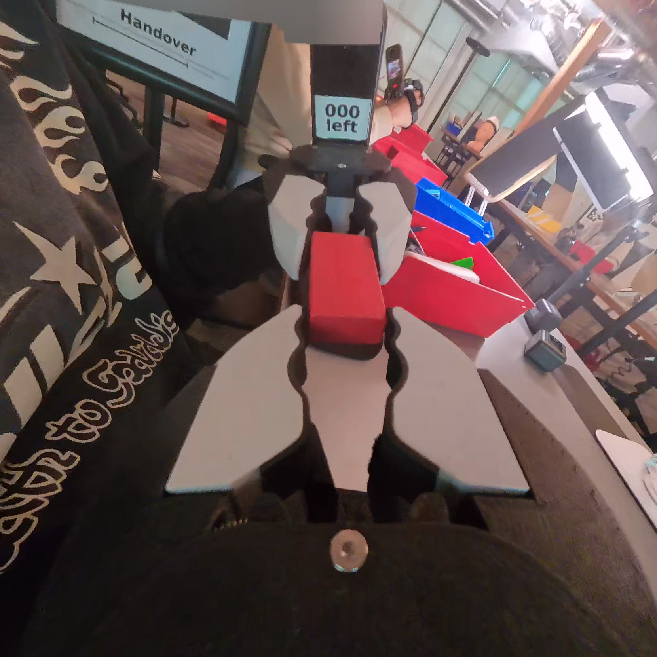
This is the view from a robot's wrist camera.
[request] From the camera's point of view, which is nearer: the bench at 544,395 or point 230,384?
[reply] Point 230,384 sits closer.
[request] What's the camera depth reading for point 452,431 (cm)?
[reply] Roughly 7.2cm.
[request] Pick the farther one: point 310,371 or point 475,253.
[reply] It would be point 475,253.
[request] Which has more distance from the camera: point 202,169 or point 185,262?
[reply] Point 202,169.
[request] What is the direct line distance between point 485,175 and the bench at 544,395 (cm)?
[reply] The distance is about 98.1cm.
